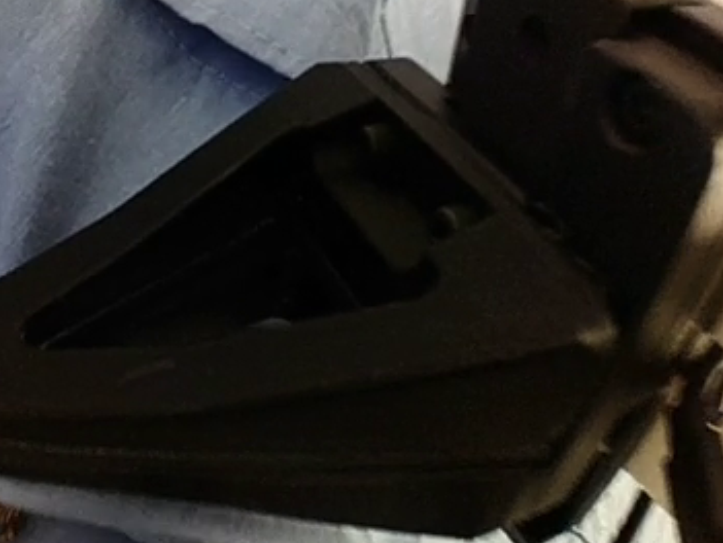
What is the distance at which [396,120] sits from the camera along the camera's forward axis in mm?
96

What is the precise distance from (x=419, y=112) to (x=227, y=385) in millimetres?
49

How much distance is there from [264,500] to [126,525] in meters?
0.024

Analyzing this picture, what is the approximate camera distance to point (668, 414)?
0.090 m

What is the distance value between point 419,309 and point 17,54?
0.084 m

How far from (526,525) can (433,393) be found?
6.7cm

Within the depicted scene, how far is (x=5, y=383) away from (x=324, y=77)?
63 millimetres

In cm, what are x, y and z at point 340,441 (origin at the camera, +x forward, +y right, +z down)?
(7.3, -0.2, 1.8)

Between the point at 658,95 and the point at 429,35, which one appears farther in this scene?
the point at 429,35

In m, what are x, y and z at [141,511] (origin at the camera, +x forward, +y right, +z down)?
(0.086, -0.029, 0.032)

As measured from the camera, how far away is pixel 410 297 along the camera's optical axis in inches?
3.26

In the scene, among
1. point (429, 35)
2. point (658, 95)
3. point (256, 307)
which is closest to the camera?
point (658, 95)

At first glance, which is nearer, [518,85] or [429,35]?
[518,85]

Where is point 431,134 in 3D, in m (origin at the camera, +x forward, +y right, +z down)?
(0.094, 0.010, -0.019)

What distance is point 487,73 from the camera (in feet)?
0.309

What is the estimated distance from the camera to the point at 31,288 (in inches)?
3.21

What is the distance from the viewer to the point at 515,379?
70mm

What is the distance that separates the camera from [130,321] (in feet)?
0.301

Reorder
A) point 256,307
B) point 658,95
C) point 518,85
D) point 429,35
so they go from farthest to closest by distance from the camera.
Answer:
point 429,35 → point 256,307 → point 518,85 → point 658,95

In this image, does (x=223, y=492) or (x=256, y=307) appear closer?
(x=223, y=492)

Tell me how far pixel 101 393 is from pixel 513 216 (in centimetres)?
5.0

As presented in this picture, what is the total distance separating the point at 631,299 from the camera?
2.74 inches

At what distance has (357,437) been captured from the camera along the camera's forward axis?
73 mm
